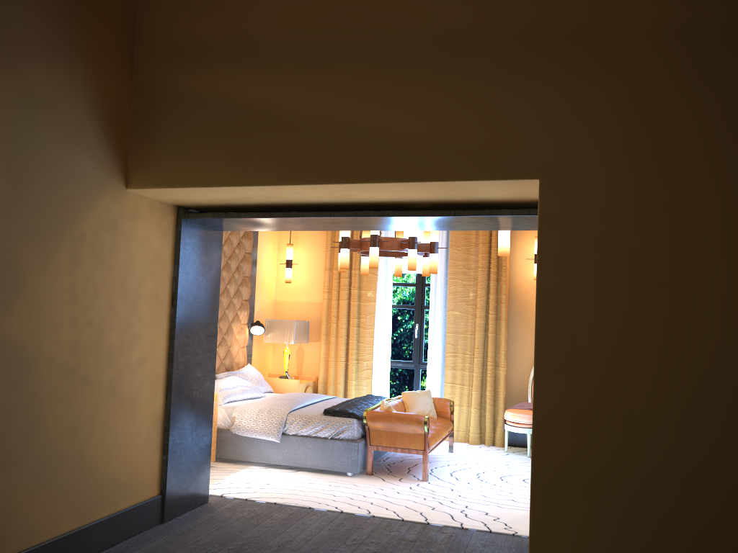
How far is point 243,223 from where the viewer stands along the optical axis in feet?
15.1

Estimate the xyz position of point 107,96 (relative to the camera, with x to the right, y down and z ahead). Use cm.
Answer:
(-155, -115, 379)

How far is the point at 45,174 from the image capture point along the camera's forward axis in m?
3.35

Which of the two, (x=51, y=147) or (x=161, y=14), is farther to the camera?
(x=161, y=14)

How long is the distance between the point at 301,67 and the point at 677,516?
3054 mm

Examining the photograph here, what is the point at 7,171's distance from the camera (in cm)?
312

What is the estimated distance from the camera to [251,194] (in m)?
3.98

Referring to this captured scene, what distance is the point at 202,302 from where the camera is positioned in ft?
15.7

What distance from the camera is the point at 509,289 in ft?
26.2

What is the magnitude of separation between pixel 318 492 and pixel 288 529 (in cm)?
96

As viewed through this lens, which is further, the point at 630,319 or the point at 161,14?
the point at 161,14

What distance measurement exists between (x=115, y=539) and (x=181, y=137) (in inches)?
98.5

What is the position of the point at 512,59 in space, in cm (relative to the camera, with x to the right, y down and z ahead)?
(75, -121, 334)

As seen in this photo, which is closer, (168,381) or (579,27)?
(579,27)

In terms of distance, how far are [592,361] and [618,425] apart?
0.33 metres

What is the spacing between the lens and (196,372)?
15.5ft

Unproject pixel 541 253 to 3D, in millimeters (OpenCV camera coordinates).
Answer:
(874, -187, 3236)

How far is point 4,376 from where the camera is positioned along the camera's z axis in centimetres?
314

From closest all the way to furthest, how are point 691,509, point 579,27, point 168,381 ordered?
point 691,509 → point 579,27 → point 168,381

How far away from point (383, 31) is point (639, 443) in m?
2.54

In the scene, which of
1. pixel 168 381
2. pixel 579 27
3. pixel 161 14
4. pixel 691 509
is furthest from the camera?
pixel 168 381

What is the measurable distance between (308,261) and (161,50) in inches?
195

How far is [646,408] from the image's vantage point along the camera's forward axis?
3051mm
